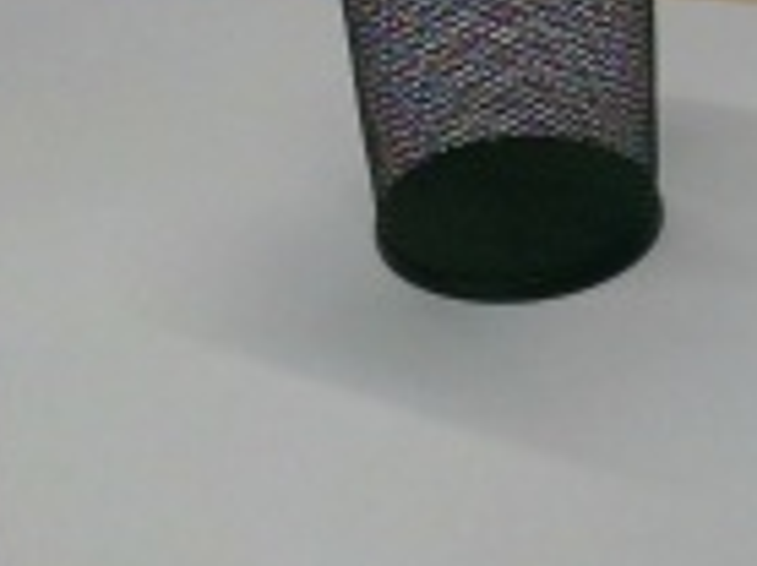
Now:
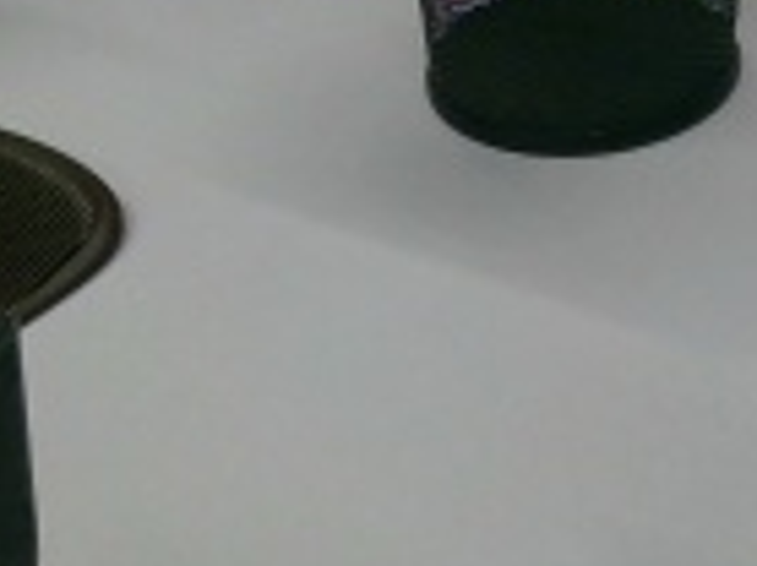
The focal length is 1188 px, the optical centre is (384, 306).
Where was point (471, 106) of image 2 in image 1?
[416, 256]
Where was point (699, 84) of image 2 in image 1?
[627, 232]
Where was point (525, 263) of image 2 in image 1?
[471, 404]
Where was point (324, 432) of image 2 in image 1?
out of view
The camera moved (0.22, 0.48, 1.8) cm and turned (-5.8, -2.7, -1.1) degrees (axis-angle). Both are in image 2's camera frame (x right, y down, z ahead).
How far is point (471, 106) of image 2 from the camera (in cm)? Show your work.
Same point in image 1: (416, 256)
Lens distortion: small
Without the rotation = (416, 256) rotated by (5.8, 2.7, 1.1) degrees = (475, 135)
Parallax in y = 135 - 106 = 29 px
Pixels from centre = 135 - 306 = -171 px
Depth = (focal length · move down - pixels from centre · move ahead) / parallax = (1188 · 0.48 - (-171) · 1.8) / 29 = (570.24 - (-307.8)) / 29 = 878.04 / 29 = 30.3 cm
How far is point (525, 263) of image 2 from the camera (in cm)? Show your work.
Same point in image 1: (471, 404)
Lens distortion: small
Without the rotation = (471, 404) rotated by (5.8, 2.7, 1.1) degrees = (526, 286)
Parallax in y = 286 - 263 = 23 px
Pixels from centre = 286 - 306 = -20 px
Depth = (focal length · move down - pixels from centre · move ahead) / parallax = (1188 · 0.48 - (-20) · 1.8) / 23 = (570.24 - (-36)) / 23 = 606.24 / 23 = 26.4 cm
